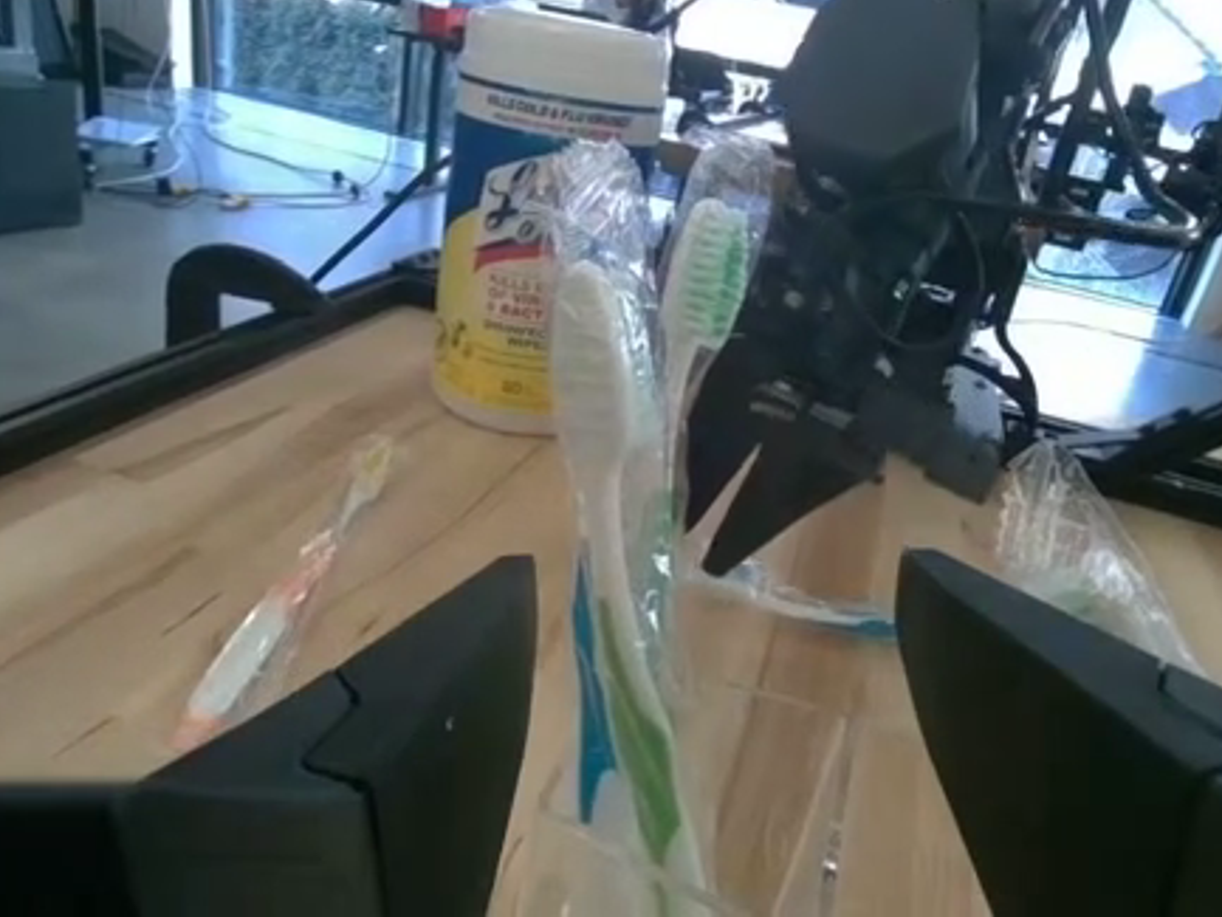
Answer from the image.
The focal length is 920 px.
The physical width of the white lid near <540, 52> comes out to 4 cm.
The length of the white lid near <540, 52> is about 10 cm.
